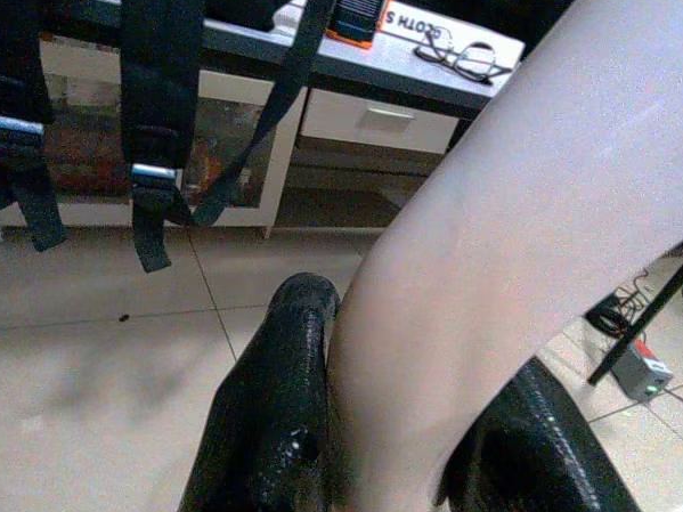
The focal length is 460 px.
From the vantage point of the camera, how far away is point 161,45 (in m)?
0.27

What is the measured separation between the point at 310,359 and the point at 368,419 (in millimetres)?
11

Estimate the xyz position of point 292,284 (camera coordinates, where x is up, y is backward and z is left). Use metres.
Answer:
(-0.005, -0.088, 0.009)

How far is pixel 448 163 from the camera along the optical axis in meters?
0.06

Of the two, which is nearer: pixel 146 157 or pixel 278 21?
pixel 146 157

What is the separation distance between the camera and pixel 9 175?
0.32m

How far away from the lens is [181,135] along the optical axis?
315 millimetres

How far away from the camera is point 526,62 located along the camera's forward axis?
0.06 meters

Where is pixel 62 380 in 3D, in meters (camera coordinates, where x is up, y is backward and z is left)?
(-0.219, -0.801, 0.492)

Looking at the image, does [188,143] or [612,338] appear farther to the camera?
[612,338]

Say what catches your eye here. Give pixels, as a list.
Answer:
- dustpan handle [518, 246]

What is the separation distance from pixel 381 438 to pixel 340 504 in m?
0.02

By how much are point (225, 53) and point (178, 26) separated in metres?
0.11

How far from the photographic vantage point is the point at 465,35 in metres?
0.83

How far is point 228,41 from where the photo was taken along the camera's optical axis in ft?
1.21

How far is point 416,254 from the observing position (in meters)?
0.06

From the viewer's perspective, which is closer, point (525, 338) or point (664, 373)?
point (525, 338)

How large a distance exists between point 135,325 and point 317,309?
97.2 cm
